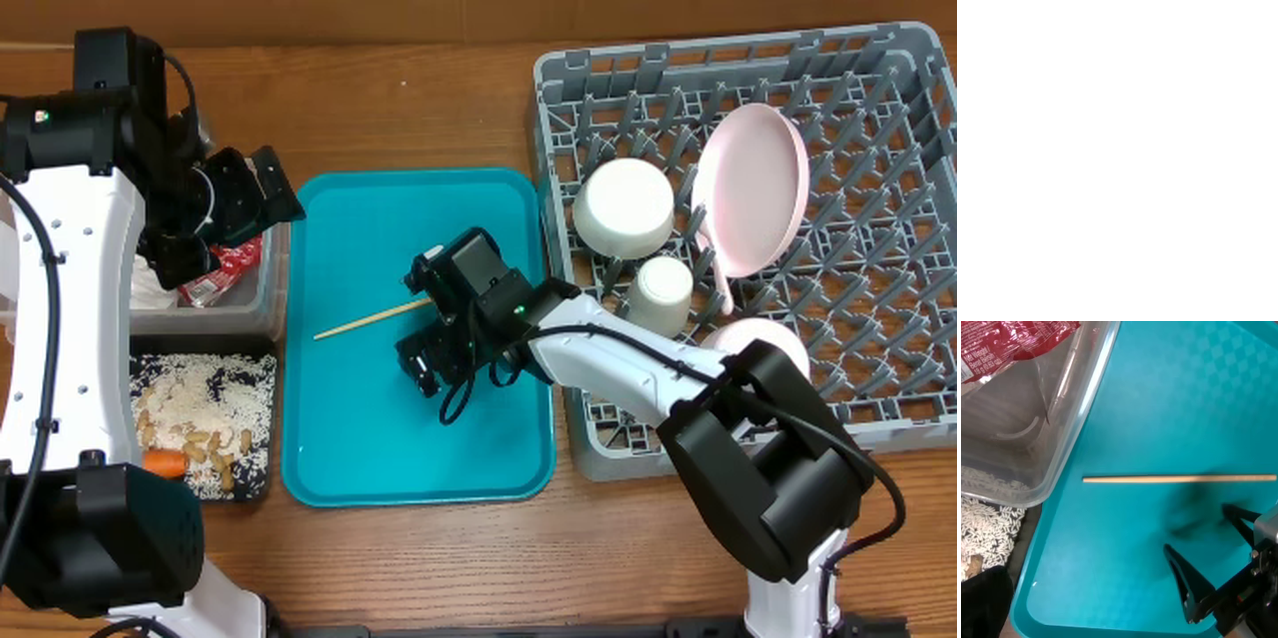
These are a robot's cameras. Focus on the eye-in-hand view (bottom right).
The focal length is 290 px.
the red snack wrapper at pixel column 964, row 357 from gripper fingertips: 21.1 centimetres
